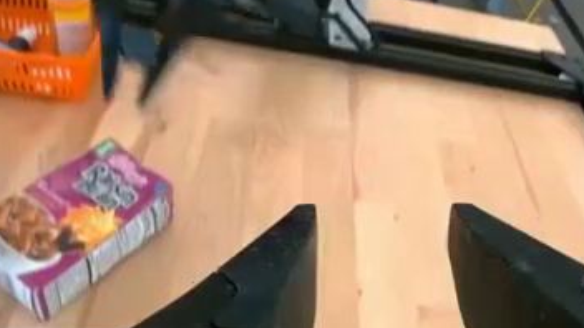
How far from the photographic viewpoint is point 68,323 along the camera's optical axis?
367 millimetres

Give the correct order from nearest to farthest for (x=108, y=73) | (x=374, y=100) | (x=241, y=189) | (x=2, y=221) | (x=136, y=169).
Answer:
1. (x=108, y=73)
2. (x=2, y=221)
3. (x=136, y=169)
4. (x=241, y=189)
5. (x=374, y=100)

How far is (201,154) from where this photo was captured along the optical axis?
489 mm

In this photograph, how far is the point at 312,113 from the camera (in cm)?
55.3

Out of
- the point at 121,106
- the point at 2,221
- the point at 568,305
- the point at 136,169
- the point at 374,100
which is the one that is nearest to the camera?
the point at 568,305

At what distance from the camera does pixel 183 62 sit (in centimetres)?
57.8

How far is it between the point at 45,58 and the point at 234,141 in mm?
176

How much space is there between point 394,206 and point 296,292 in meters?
0.41

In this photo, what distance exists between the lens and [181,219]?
43.7 cm

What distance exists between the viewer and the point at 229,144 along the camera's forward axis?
502mm

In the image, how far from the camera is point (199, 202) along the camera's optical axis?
45.2 centimetres

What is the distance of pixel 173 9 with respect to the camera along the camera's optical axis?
301mm

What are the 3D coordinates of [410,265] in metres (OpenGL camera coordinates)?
(0.098, -0.083, -0.440)

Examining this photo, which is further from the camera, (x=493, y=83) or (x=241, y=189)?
(x=493, y=83)

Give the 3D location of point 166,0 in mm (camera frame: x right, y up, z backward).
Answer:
(-69, 91, -300)

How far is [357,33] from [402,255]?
0.29 m

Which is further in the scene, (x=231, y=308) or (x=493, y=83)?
(x=493, y=83)

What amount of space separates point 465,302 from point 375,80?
0.53 metres

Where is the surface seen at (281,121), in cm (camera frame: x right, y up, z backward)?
(-1.0, 4.3, -53.5)

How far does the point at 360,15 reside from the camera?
24.77 inches

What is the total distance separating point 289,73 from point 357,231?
21.7 cm

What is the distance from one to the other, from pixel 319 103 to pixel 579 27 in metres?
2.54
